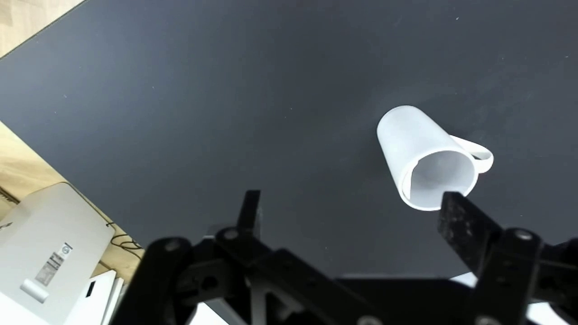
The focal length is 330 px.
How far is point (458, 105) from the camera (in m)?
0.46
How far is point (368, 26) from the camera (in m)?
0.40
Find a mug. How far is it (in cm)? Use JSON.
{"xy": [436, 161], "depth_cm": 43.8}
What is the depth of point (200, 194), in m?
0.53
